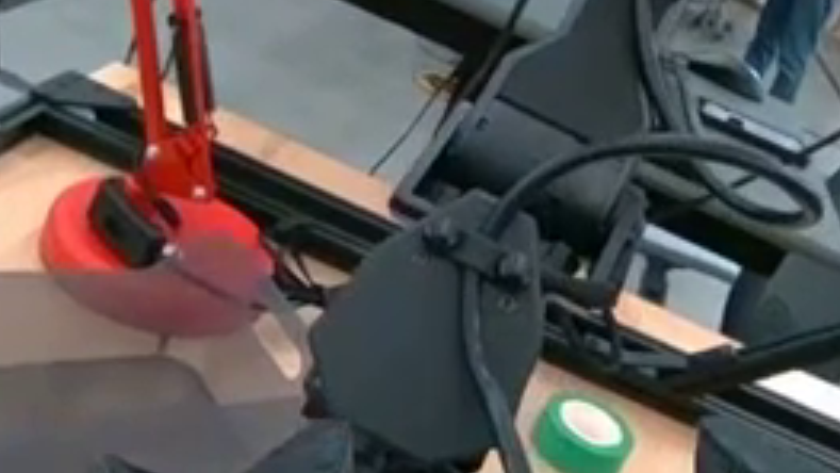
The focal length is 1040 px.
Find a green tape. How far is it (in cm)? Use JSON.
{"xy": [579, 433], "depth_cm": 64.8}
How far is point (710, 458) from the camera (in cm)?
10.0
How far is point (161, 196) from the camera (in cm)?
64.0
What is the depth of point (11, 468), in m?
0.477
